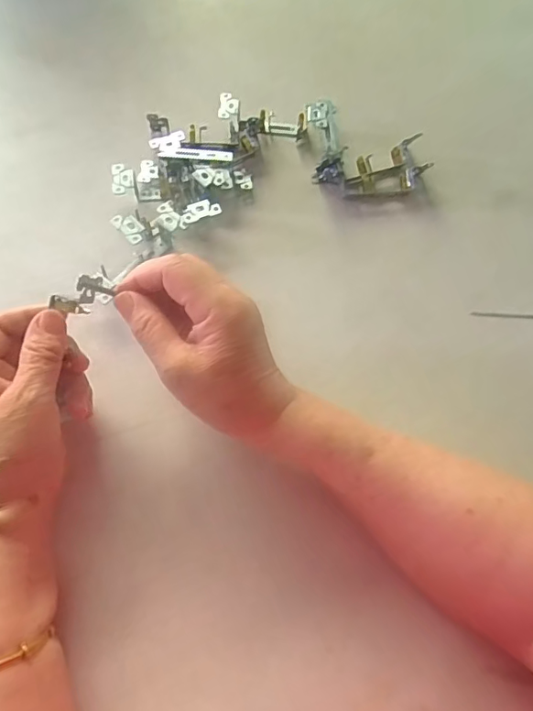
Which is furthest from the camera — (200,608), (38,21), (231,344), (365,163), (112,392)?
(38,21)

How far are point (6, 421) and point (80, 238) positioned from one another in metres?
0.212

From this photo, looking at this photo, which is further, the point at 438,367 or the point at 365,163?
the point at 365,163

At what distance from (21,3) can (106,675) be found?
2.134 ft

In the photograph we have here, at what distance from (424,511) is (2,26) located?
2.075ft

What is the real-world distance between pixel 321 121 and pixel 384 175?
8.1 cm

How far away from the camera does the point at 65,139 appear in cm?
50.4

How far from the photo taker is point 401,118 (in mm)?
540

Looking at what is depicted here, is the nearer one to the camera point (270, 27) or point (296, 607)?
point (296, 607)

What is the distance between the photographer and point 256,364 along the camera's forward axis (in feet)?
1.053

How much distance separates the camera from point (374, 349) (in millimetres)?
438

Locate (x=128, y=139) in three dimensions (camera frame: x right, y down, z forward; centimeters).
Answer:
(-13.6, -21.3, 50.8)

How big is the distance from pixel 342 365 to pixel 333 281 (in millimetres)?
77

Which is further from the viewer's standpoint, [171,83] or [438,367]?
[171,83]

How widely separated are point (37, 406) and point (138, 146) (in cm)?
30.3

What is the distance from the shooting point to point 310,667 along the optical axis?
13.31 inches

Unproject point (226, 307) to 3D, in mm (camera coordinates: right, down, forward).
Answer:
(-24, -29, 313)

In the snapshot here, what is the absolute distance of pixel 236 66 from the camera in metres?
0.562

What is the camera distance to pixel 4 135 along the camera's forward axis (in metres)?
0.504

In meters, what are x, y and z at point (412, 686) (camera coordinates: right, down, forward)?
(0.096, 0.217, 0.338)

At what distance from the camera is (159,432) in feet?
1.277

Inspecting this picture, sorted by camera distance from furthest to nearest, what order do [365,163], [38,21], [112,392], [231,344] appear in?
[38,21] → [365,163] → [112,392] → [231,344]

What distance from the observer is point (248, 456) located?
38.0 centimetres
